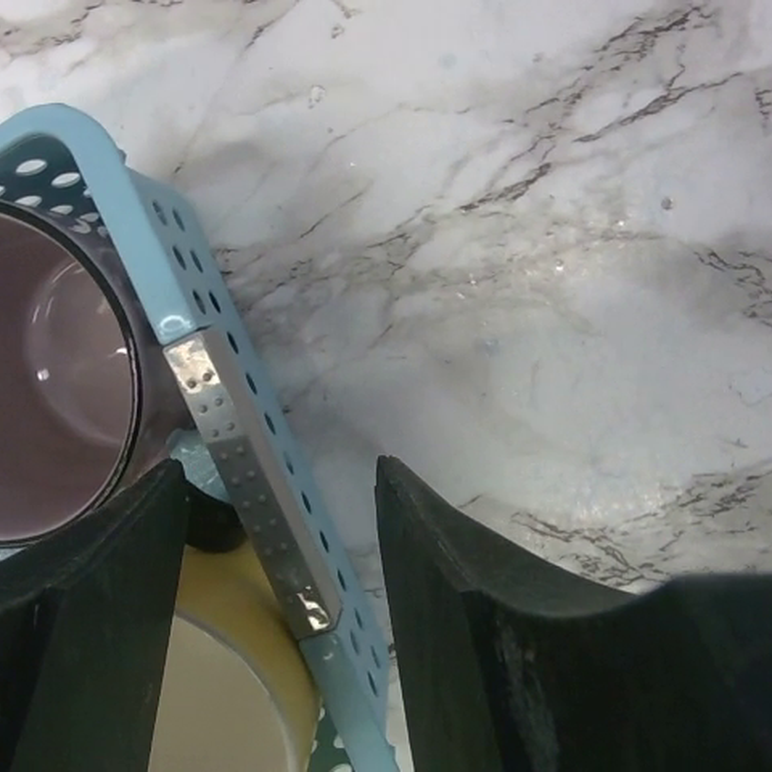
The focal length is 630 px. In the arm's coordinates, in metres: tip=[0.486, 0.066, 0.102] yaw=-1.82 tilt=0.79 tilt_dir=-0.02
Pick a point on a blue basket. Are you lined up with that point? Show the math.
Blue basket: at (50, 160)
Going straight down, the gripper lands at: (281, 471)
Offset right in the picture ≈ -0.061 m
Offset up in the picture ≈ 0.078 m
Picture right, in the arm's axes = (cos(yaw), sin(yaw)) = (cos(-1.82), sin(-1.82)) = (-0.247, -0.969)
Picture up, in the arm's axes = (-sin(yaw), cos(yaw)) = (0.969, -0.247)
Move = offset right · picture right + offset up · picture up = -0.061 · (-0.247, -0.969) + 0.078 · (0.969, -0.247) = (0.091, 0.040) m
Target = tip + move = (0.486, 0.066) + (0.091, 0.040) = (0.577, 0.106) m
Length of the move = √(0.091² + 0.040²) = 0.099 m
Lined up (within 0.02 m)? 0.099 ≥ 0.02, so no
